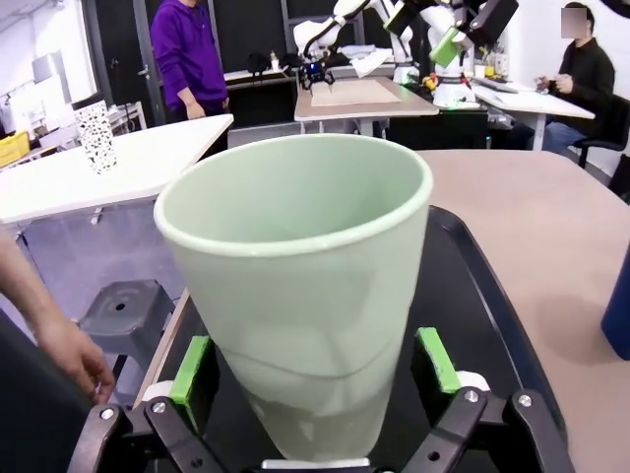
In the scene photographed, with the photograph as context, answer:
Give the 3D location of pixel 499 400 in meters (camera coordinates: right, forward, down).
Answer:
(0.058, 0.093, 0.049)

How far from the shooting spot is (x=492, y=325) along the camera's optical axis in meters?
0.248

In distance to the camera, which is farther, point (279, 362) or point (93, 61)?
point (93, 61)

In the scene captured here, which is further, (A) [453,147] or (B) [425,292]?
(A) [453,147]

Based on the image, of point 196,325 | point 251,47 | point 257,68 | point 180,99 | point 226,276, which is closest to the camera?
point 226,276

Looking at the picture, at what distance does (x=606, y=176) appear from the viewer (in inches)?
99.87

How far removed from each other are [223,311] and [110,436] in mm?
49

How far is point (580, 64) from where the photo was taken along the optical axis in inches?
61.40

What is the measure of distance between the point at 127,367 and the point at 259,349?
122.6cm

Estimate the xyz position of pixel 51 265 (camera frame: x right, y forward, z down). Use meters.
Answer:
(-1.919, 2.112, 0.169)

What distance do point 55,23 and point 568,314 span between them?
591.1cm

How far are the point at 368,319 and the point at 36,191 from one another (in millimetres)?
966

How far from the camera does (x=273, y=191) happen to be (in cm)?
14.8

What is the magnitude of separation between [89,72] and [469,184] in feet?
17.433

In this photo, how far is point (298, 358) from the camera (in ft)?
0.312

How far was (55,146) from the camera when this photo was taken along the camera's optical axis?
2.183 m

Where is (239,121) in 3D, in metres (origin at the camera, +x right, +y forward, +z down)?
(-0.958, 4.365, -1.557)

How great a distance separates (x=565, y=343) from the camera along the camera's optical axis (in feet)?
0.728

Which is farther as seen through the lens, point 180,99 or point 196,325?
point 180,99

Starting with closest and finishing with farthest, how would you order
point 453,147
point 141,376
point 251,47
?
point 141,376
point 453,147
point 251,47

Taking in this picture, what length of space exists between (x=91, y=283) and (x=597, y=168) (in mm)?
4393

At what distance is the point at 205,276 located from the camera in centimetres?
8.4

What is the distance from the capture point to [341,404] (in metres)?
0.115
